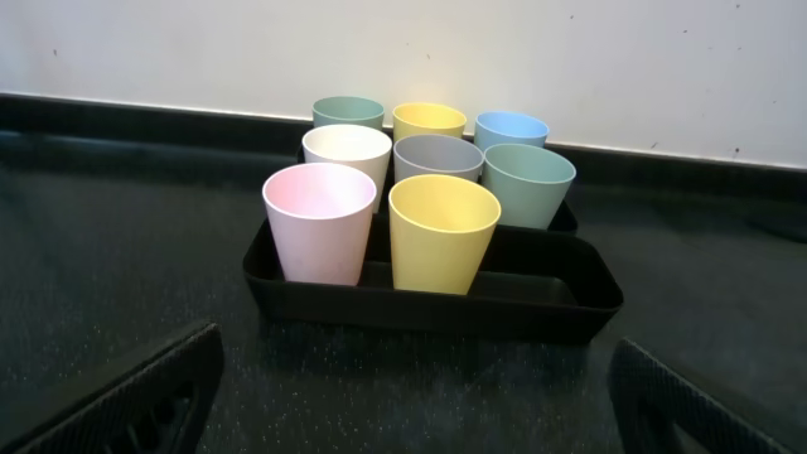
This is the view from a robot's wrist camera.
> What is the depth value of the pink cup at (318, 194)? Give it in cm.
31.8 centimeters
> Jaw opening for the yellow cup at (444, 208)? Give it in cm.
6.5 centimeters
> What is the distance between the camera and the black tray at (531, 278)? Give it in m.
0.355 meters
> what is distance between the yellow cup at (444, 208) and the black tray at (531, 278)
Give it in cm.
10.6 centimeters
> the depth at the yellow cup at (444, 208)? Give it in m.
0.318 meters
